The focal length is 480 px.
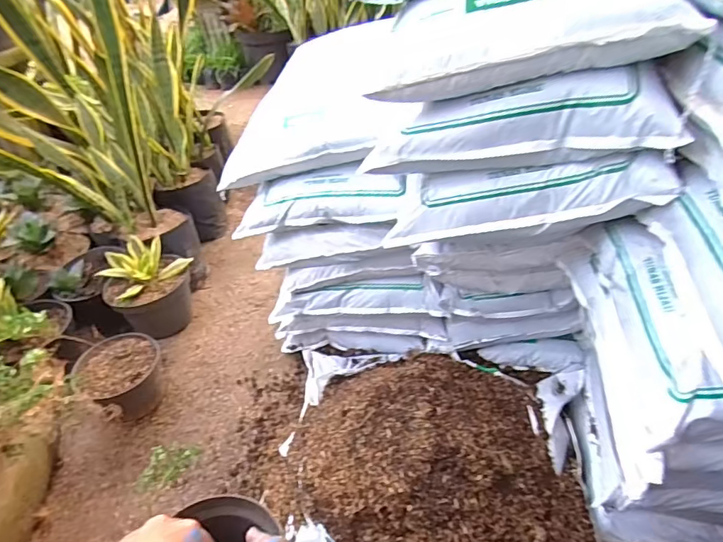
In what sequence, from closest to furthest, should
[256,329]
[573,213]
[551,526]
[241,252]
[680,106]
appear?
[680,106] < [573,213] < [551,526] < [256,329] < [241,252]

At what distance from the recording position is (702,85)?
1.461 feet

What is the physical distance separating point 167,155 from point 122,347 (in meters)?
0.590

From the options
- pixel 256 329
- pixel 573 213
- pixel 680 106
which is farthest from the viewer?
pixel 256 329

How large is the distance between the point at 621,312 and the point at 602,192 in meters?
0.136

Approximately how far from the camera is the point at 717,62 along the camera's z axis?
426mm

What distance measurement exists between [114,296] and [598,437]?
0.931 m

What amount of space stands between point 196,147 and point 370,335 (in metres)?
0.849

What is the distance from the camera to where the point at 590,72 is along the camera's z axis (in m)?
0.494

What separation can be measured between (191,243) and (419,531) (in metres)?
0.834

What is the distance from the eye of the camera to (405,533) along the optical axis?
0.605 m

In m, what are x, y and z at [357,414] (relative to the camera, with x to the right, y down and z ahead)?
(-0.005, 0.203, 0.678)

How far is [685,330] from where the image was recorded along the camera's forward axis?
1.489ft

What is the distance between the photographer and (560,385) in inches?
32.90

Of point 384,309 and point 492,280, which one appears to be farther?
point 384,309

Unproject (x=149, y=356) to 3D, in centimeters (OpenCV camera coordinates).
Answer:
(-39.3, 15.8, 88.7)

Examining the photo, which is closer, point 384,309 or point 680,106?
point 680,106

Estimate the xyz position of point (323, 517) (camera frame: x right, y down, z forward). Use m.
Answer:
(-0.051, 0.334, 0.649)

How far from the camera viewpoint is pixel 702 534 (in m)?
0.673

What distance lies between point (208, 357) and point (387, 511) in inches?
21.72

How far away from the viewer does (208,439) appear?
870mm

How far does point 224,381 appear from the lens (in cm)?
96.7

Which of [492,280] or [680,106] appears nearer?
[680,106]
